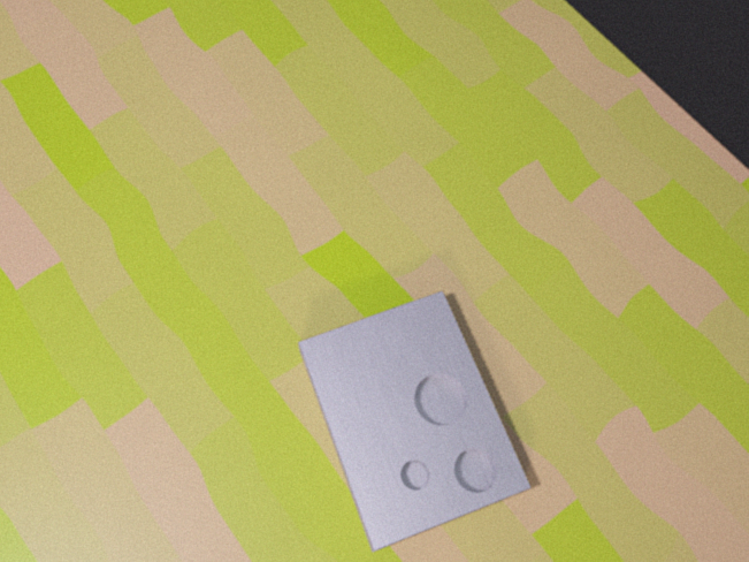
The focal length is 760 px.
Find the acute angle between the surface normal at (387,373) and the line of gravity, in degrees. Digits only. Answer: 0
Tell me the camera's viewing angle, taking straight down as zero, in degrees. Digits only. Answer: 20
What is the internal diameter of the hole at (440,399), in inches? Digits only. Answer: 1
